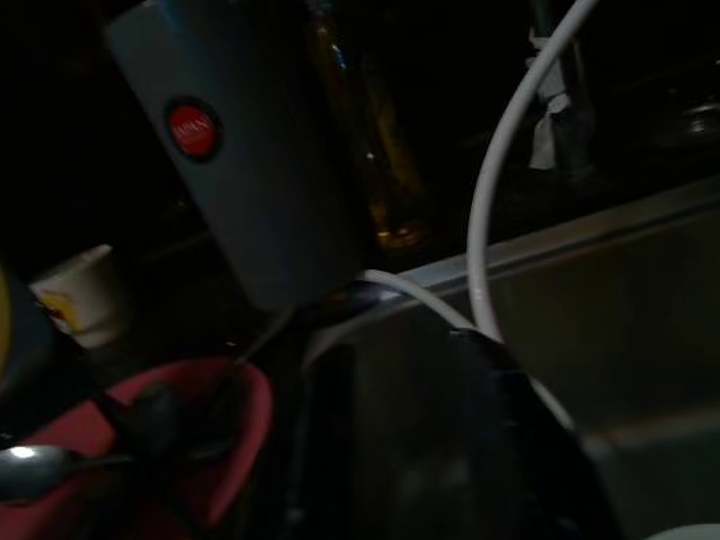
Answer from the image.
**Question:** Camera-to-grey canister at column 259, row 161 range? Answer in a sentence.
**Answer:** Its depth is about 36.8 cm.

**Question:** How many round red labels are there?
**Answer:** One

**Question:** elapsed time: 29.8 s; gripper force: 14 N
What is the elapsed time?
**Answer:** 29.8 s

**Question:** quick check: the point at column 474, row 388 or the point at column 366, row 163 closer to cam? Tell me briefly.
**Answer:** the point at column 474, row 388

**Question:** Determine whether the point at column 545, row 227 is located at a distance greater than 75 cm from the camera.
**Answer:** No.

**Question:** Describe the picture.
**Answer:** A dark, blurry view of a sink area with a tilted grey cylinder, a glass bottle, a white tube and a reddish container holding utensils.

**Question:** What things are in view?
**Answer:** Grey canister, red bowl, spoon, white cup, bottle, white hose, sink

